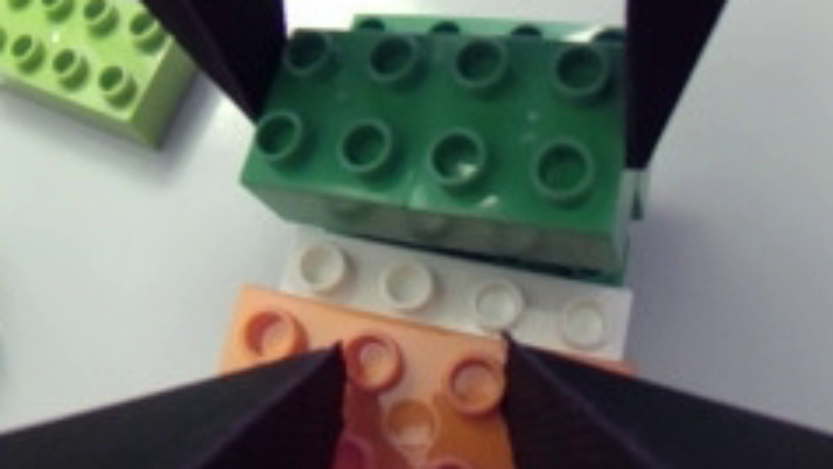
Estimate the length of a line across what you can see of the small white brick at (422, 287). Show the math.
Real span ≈ 6.2 cm
Endpoints: (288, 262), (629, 327)
Span in the image = √((629 - 288)² + (327 - 262)²) = 347 px
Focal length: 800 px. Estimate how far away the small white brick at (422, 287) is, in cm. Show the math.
Depth = focal length × real span / span in the image = 800 × 6.2 / 347 = 14.3 cm
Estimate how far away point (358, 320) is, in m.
0.120
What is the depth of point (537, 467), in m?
0.096
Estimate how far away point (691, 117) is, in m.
0.187
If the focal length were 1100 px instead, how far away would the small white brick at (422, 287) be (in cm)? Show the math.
Depth = focal length × real span / span in the image = 1100 × 6.2 / 347 = 19.7 cm
